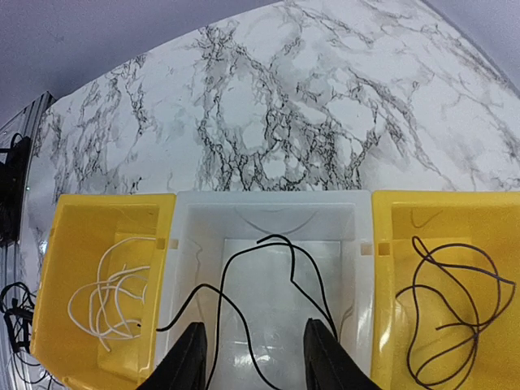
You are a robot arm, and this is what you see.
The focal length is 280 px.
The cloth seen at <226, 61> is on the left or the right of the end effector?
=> I can't spot any cloth.
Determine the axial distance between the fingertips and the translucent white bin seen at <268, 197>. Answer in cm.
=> about 8.4 centimetres
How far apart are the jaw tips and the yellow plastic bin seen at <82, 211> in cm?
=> about 18.3 centimetres
